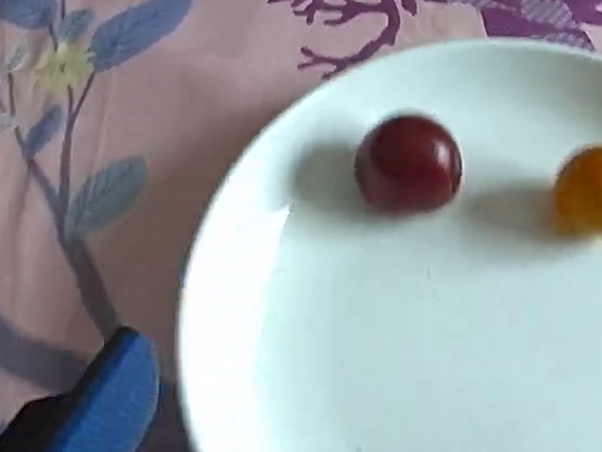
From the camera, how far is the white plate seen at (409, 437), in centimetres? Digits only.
21.1

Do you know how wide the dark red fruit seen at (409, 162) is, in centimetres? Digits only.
3.9

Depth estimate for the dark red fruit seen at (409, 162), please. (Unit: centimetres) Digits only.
23.9

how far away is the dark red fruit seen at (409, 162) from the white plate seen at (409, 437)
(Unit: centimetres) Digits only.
9.7

